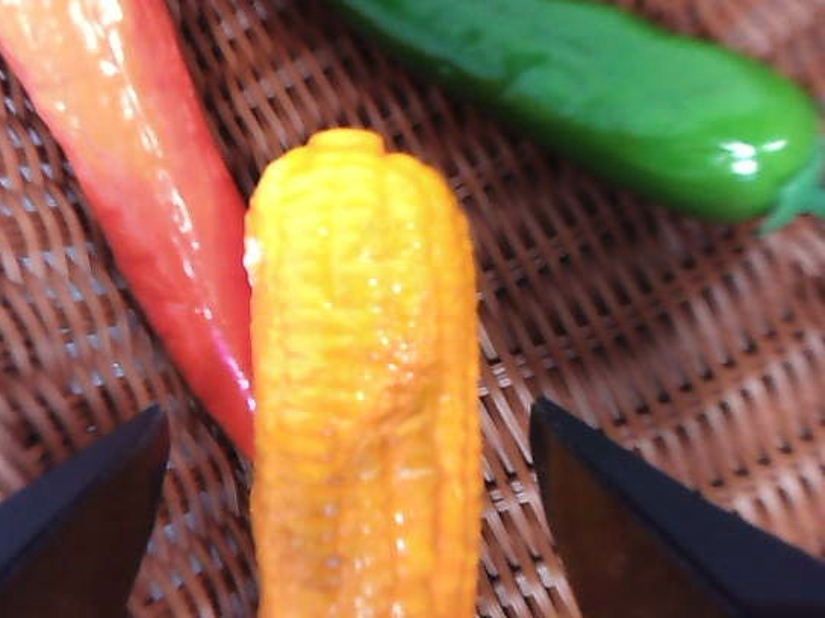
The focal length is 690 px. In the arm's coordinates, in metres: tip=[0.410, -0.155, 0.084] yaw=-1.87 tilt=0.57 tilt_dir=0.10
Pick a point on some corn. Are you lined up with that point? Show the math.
Corn: at (365, 500)
Going straight down, the gripper lands at: (357, 420)
Error right in the image: about 0.001 m
Error up in the image: about -0.013 m
Image right, in the arm's axes = (cos(yaw), sin(yaw)) = (cos(-1.87), sin(-1.87)) = (-0.295, -0.956)
Image up, in the arm's axes = (-sin(yaw), cos(yaw)) = (0.956, -0.295)
Move = error right * image right + error up * image up = 0.001 * (-0.295, -0.956) + (-0.013) * (0.956, -0.295) = (-0.013, 0.003) m
New position = tip + move = (0.410, -0.155) + (-0.013, 0.003) = (0.397, -0.152) m
Distance to move = sqrt((-0.013)^2 + 0.003^2) = 0.013 m
Lined up (within 0.02 m)? 0.013 < 0.02, so yes
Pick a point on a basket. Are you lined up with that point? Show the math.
Basket: at (671, 329)
Going straight down, the gripper lands at: (357, 420)
Error right in the image: about 0.061 m
Error up in the image: about 0.018 m
Image right, in the arm's axes = (cos(yaw), sin(yaw)) = (cos(-1.87), sin(-1.87)) = (-0.295, -0.956)
Image up, in the arm's axes = (-sin(yaw), cos(yaw)) = (0.956, -0.295)
Move = error right * image right + error up * image up = 0.061 * (-0.295, -0.956) + 0.018 * (0.956, -0.295) = (-0.001, -0.064) m
New position = tip + move = (0.410, -0.155) + (-0.001, -0.064) = (0.409, -0.219) m
Distance to move = sqrt((-0.001)^2 + (-0.064)^2) = 0.064 m
Lined up (within 0.02 m)? 0.064 >= 0.02, so no
